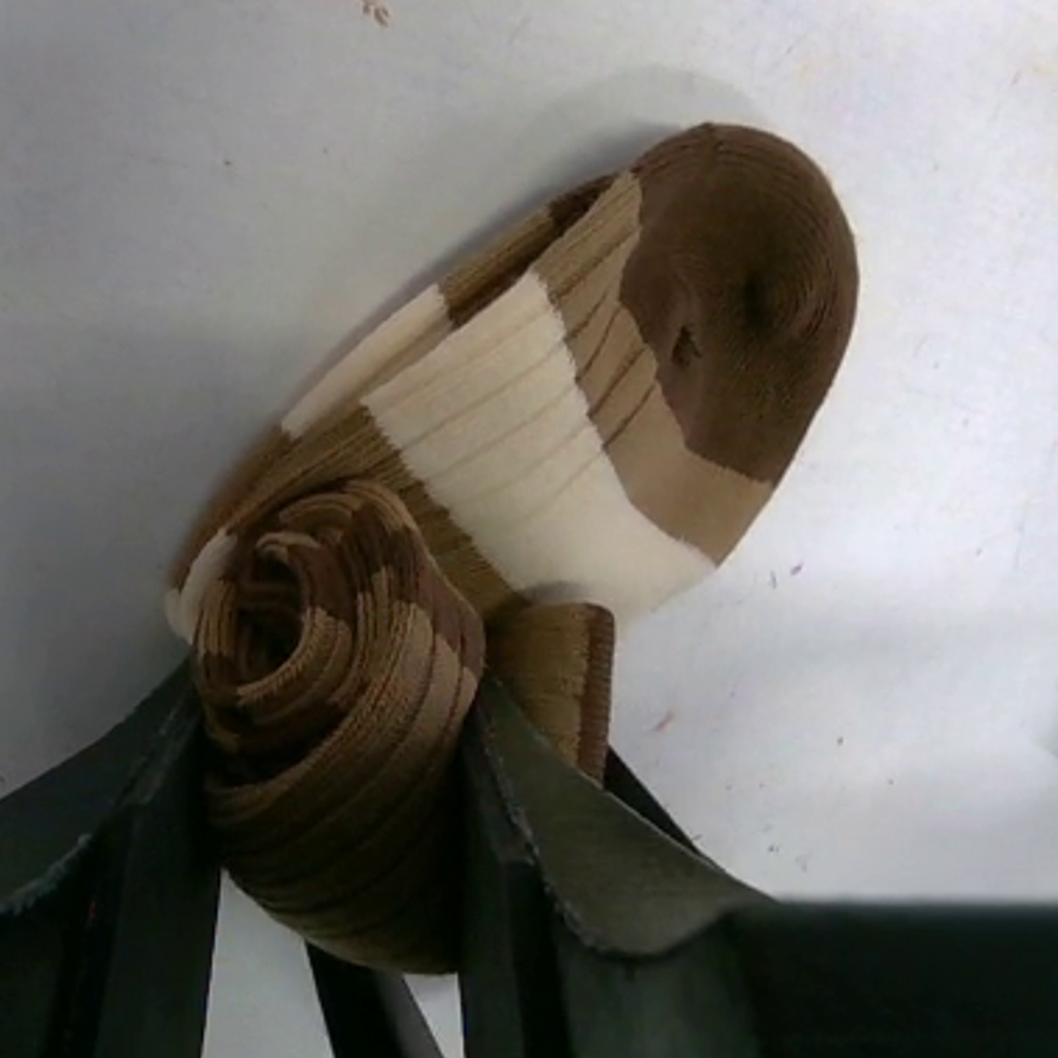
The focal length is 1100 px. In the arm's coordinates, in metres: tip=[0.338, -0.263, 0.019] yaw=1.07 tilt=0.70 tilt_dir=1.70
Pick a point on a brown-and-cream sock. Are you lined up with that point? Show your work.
Brown-and-cream sock: at (615, 408)
Spot straight below the gripper: (297, 639)
Error right in the image ≈ 0.039 m
Error up in the image ≈ 0.034 m
Image right, in the arm's axes = (cos(yaw), sin(yaw)) = (cos(1.07), sin(1.07)) = (0.480, 0.877)
Image up, in the arm's axes = (-sin(yaw), cos(yaw)) = (-0.877, 0.480)
Move = error right × image right + error up × image up = 0.039 × (0.480, 0.877) + 0.034 × (-0.877, 0.480) = (-0.011, 0.051) m
Target = tip + move = (0.338, -0.263) + (-0.011, 0.051) = (0.327, -0.212) m
Length of the move = √((-0.011)² + 0.051²) = 0.052 m
Lined up (within 0.02 m)? 0.052 ≥ 0.02, so no
